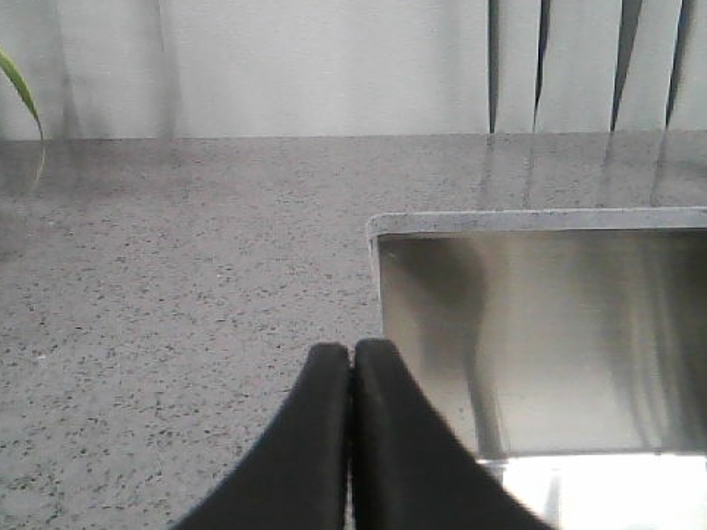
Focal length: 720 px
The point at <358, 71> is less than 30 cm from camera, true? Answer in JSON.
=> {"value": false}
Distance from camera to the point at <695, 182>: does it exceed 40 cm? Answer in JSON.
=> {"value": true}
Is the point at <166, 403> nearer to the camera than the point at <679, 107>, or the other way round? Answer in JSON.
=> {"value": "point at <166, 403>"}
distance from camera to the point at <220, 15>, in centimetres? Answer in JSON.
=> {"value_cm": 59.6}
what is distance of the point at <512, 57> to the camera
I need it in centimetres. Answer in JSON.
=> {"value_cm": 62.2}
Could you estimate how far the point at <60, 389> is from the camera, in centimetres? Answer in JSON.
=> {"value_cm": 32.3}
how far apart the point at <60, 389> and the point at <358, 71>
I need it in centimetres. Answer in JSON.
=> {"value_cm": 40.1}
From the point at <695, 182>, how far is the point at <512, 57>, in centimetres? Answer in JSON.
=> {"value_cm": 18.5}
